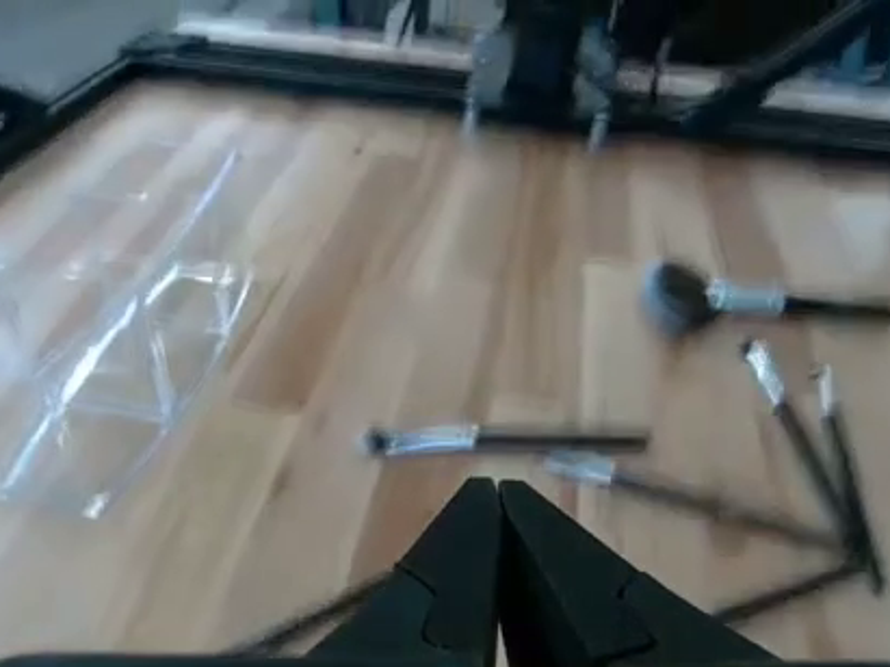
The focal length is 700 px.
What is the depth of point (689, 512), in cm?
30.5
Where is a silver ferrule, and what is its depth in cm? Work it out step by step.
Location: (579, 466)
Edges: (547, 461), (613, 473)
Size in pixels = sqrt((613 - 547)^2 + (473 - 461)^2) = 67 px
Real size ≈ 3.0 cm
Depth = focal length * real size / size in pixels = 700 * 3.0 / 67 = 31.3 cm
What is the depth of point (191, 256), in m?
0.427
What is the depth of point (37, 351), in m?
0.357
